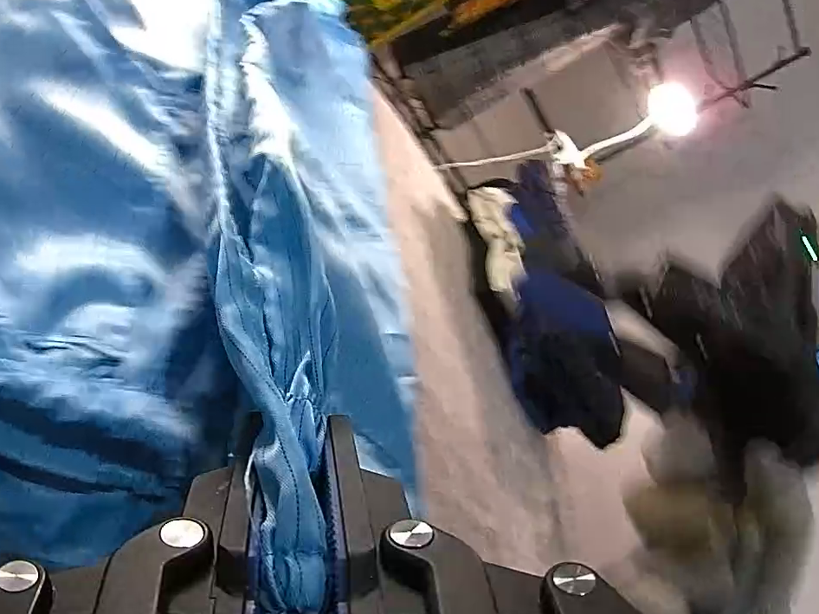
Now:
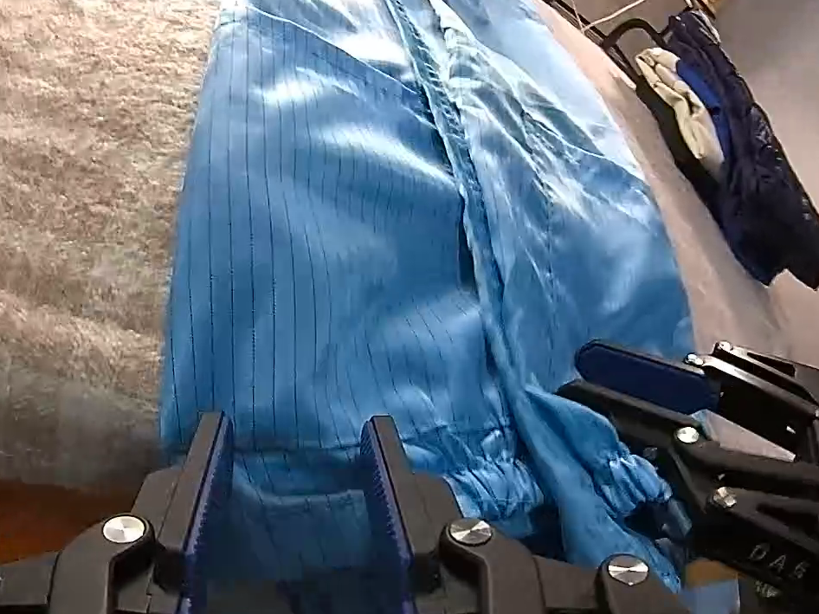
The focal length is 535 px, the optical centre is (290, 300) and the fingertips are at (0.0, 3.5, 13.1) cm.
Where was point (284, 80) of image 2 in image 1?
[37, 29]
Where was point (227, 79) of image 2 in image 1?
out of view
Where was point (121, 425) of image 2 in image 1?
out of view
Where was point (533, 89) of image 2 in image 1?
[302, 143]
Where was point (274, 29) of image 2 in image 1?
out of view
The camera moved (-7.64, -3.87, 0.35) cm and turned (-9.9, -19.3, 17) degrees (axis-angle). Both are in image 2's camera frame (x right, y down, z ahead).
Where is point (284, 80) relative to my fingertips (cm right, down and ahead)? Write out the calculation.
In image 1: (37, 29)
Lens distortion: too large to triangulate
Estimated depth ≈ 18.1 cm
Right of the camera ≈ -0.2 cm
Down from the camera ≈ -7.9 cm
From the fingertips = (right, down, depth) − fingertips = (-0.2, -7.9, 18.1) − (0.0, 3.5, 13.1) = (-0.2, -11.4, 5.0) cm
Between the fingers? no
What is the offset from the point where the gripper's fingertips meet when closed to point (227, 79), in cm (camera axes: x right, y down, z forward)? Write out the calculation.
In image 1: out of view, so can't triangulate
Estimated depth ≈ 16.8 cm
Right of the camera ≈ -2.1 cm
Down from the camera ≈ -7.4 cm
From the fingertips = (right, down, depth) − fingertips = (-2.1, -7.4, 16.8) − (0.0, 3.5, 13.1) = (-2.1, -10.9, 3.7) cm
Between the fingers? no
